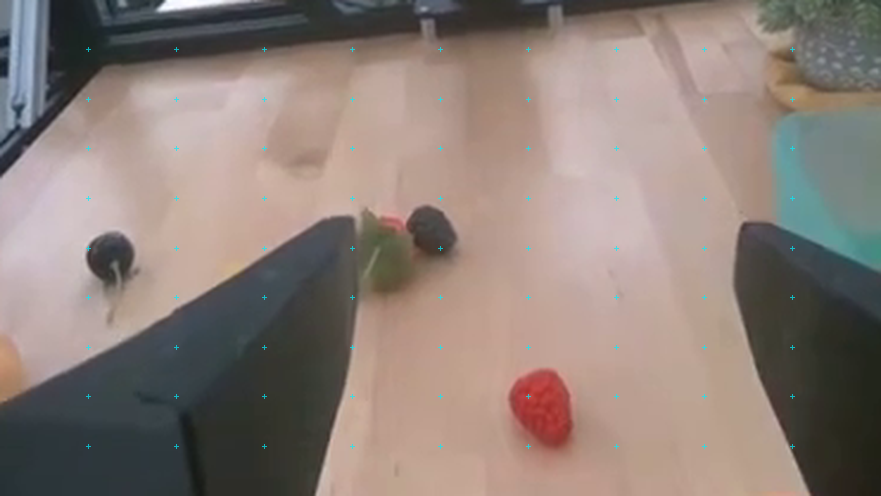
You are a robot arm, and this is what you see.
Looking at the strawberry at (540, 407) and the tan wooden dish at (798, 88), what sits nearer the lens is the strawberry.
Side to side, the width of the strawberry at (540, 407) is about 2.3 centimetres.
